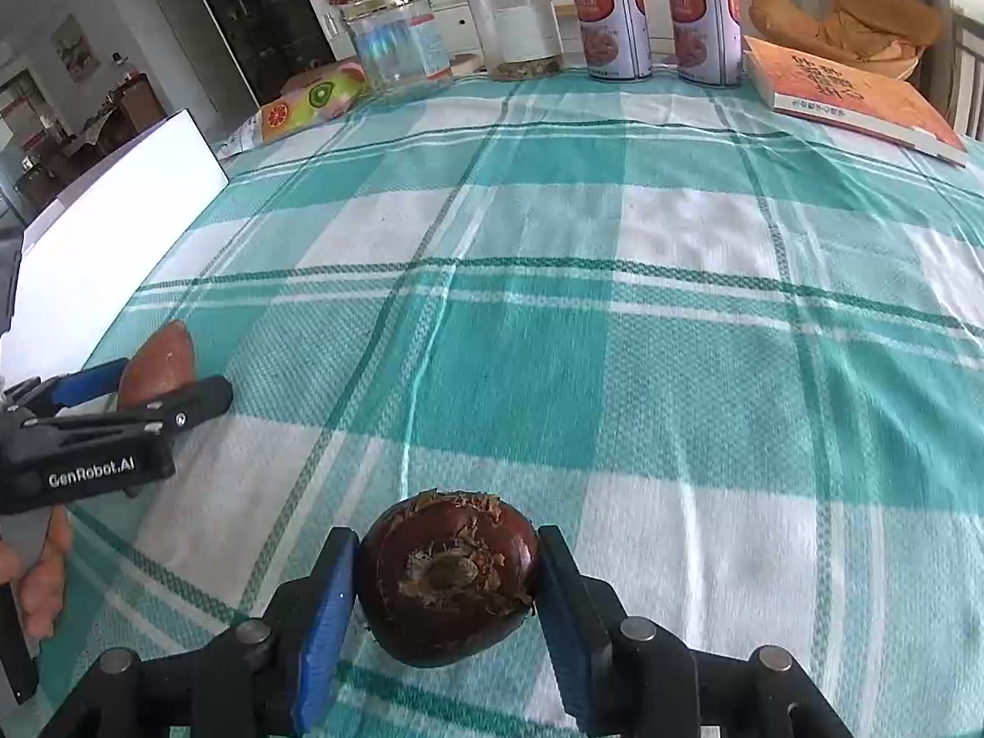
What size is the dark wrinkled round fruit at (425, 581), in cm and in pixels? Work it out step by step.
True span: about 4.2 cm
Opposite edges: (363, 608), (536, 536)
Apparent span = sqrt((536 - 363)^2 + (608 - 536)^2) = 187 px
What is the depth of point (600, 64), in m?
0.323
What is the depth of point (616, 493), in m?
0.134
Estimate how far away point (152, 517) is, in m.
0.182
